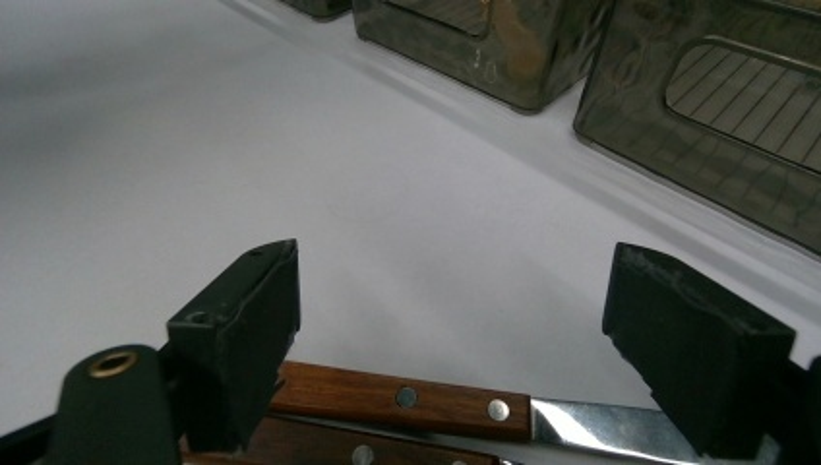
grip width for the wooden handle at column 326, row 392:
1.3 cm.
the wooden handle at column 326, row 392 distance from viewpoint:
12.5 cm.
the wooden handle at column 326, row 392 tip-to-tip length:
7.3 cm.
